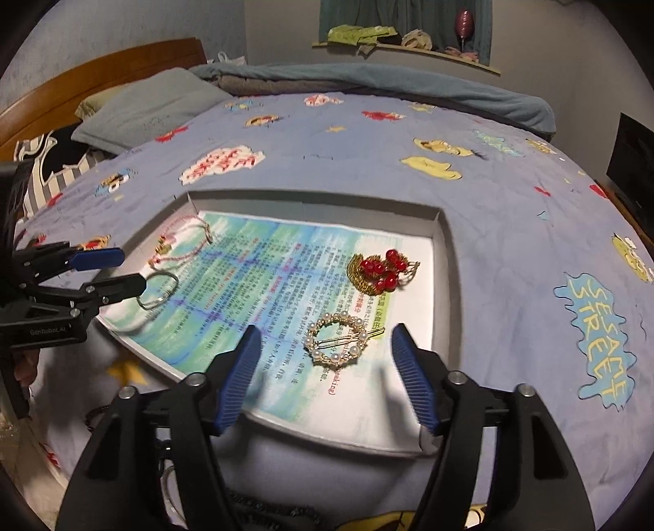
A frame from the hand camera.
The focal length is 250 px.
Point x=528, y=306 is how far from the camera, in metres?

0.159 m.

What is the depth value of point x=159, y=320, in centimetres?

17.3 cm.

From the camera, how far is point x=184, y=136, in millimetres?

568 mm.

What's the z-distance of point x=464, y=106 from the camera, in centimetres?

76.0 cm.

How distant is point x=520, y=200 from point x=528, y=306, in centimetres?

22.1 cm.

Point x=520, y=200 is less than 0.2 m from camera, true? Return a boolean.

False

